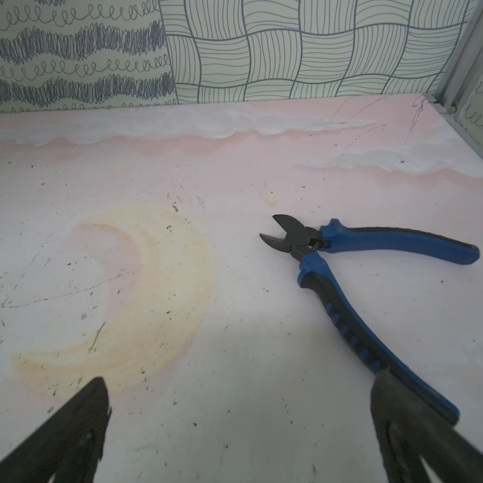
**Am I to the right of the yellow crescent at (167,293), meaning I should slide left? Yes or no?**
Yes

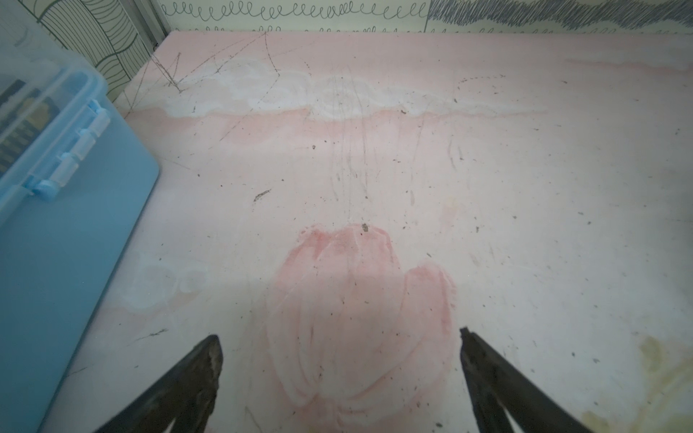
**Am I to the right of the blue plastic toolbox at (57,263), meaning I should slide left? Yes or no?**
Yes

